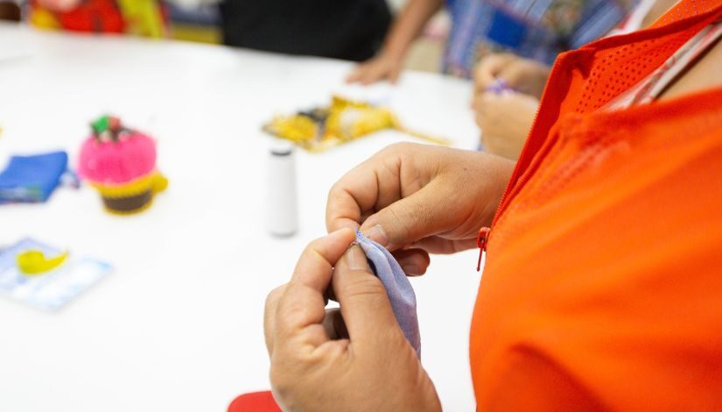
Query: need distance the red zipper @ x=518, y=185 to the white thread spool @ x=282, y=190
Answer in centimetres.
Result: 29.6
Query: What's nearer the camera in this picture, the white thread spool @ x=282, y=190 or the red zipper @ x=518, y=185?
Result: red zipper
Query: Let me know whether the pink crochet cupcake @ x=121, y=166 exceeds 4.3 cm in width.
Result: Yes.
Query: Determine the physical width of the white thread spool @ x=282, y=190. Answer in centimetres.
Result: 2.7
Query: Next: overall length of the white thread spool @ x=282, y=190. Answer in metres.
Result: 0.086
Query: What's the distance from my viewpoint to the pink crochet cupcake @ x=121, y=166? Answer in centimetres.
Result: 65.7
